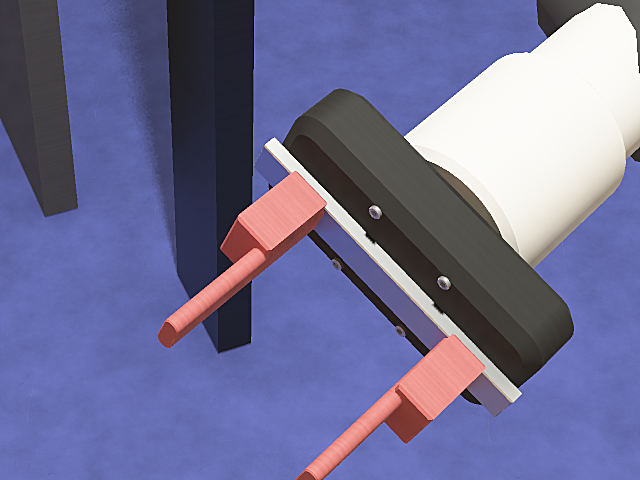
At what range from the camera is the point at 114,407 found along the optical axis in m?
1.636

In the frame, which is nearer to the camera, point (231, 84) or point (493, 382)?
point (493, 382)

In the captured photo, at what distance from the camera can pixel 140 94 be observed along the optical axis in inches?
78.83

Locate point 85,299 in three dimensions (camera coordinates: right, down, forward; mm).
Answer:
(-265, 67, 1744)

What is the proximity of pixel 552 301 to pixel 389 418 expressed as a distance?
0.069 meters

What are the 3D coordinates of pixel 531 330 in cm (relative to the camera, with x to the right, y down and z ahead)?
(7.2, 3.1, 52.3)

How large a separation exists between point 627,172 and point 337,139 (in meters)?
1.449

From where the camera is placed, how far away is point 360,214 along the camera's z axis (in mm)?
542

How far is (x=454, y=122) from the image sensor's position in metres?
0.556

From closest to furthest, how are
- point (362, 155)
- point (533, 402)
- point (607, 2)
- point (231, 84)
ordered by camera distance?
point (362, 155)
point (607, 2)
point (231, 84)
point (533, 402)

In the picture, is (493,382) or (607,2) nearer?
(493,382)

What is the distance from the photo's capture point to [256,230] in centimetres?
52.7

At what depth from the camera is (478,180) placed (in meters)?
0.537

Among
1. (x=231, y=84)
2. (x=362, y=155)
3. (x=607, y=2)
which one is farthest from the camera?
(x=231, y=84)

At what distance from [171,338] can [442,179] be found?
0.362 feet

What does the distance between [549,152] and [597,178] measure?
27 mm

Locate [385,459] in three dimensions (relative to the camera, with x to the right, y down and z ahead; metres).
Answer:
(0.068, 0.228, 1.601)

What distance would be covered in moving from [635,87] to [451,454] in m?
1.060

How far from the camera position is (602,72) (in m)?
0.583

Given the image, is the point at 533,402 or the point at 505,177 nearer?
the point at 505,177

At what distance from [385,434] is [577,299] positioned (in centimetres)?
30.4

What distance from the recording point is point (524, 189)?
0.544m

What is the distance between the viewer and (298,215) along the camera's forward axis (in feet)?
1.752
